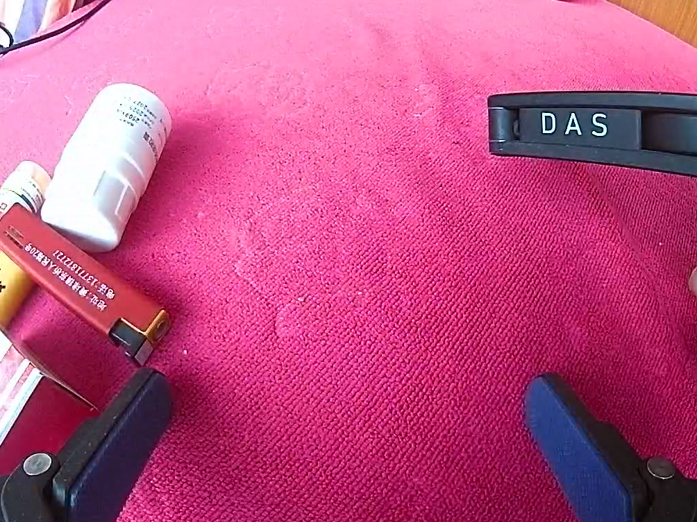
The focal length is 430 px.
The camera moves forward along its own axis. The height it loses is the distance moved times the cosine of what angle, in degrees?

35

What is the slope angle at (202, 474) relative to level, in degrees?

0

